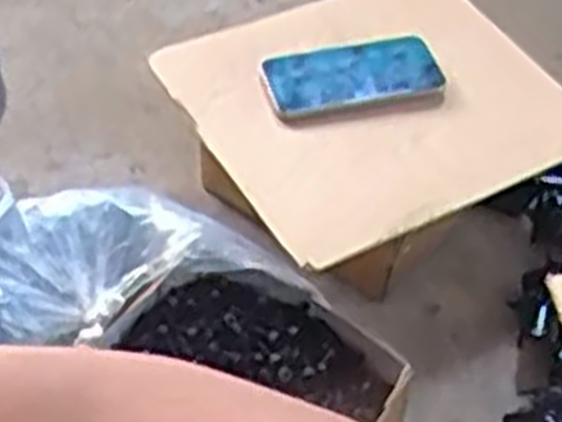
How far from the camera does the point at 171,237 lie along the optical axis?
802 millimetres

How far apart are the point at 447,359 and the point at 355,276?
97mm

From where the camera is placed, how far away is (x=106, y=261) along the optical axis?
783 millimetres

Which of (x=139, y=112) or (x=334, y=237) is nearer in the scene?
(x=334, y=237)

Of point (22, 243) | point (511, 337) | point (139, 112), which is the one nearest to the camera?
point (22, 243)

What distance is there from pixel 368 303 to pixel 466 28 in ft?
0.888

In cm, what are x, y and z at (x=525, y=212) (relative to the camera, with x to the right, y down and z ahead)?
(21.7, 0.1, 95.7)

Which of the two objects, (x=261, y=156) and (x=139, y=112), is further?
(x=139, y=112)

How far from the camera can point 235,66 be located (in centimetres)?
91.8

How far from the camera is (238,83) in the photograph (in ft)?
2.972

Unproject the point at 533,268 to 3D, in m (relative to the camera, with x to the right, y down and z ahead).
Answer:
(0.213, 0.049, 0.909)

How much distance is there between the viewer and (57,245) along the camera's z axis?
0.772m

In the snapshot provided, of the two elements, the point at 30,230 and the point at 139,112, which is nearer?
the point at 30,230

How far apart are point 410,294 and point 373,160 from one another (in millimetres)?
122

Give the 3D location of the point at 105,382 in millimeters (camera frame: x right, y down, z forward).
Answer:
(-59, 57, 364)

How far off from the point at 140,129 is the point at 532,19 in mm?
443

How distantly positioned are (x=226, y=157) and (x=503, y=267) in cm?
24.7

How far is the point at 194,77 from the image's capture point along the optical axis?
35.58 inches

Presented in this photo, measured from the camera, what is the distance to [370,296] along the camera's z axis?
2.814 feet

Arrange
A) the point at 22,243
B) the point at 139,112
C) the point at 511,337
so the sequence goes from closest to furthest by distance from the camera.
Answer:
the point at 22,243 < the point at 511,337 < the point at 139,112

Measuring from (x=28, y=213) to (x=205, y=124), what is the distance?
168 millimetres

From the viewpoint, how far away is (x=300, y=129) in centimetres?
86.0

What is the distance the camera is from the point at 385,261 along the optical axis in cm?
83.2
